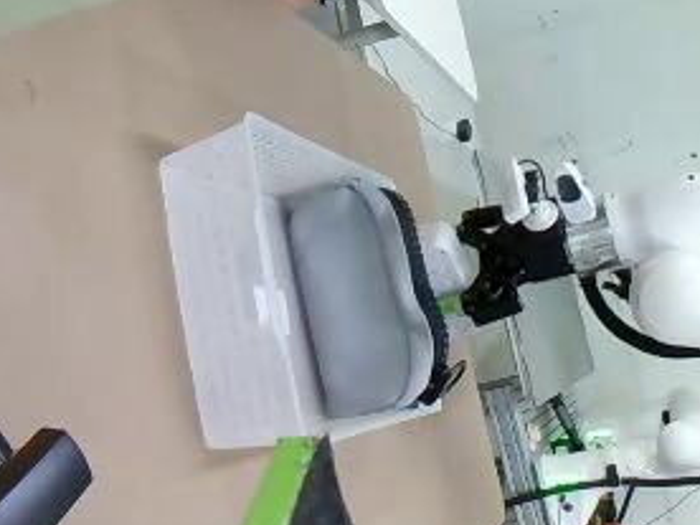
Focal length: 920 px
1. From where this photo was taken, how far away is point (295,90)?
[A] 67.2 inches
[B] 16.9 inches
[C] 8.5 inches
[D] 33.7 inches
D
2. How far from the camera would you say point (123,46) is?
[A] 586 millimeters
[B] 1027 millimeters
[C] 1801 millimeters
A
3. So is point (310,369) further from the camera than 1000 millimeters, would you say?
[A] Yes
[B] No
B
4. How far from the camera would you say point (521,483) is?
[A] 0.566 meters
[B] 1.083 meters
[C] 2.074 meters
C
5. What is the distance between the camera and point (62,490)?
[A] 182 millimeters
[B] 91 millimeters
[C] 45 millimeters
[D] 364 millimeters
D
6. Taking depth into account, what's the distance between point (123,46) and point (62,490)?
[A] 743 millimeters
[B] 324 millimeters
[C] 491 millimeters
B
